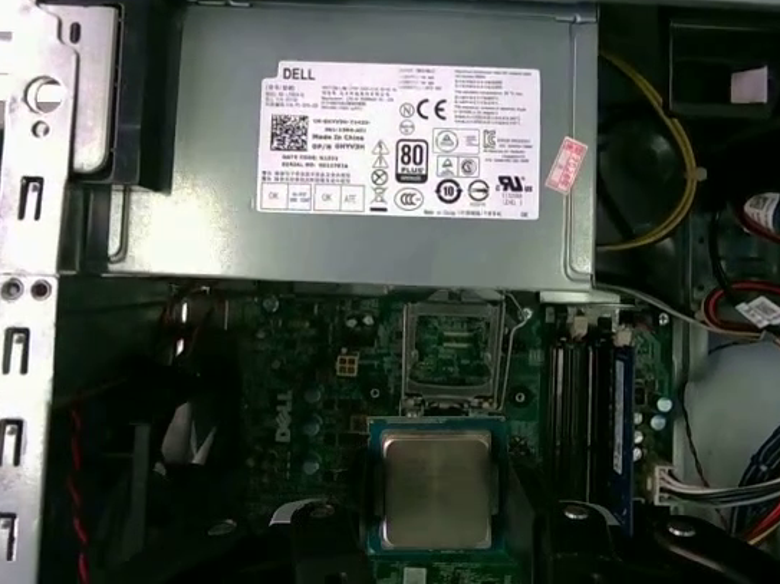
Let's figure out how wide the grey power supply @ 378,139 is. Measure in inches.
Maybe 3.1 inches.
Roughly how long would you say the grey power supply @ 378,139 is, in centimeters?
11.6 centimeters.
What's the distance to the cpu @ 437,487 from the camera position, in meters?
I'd say 0.152 meters.
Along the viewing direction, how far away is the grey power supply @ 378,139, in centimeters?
15.7 centimeters, roughly.
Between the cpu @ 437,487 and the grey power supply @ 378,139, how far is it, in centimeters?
Somewhere around 9.6 centimeters.
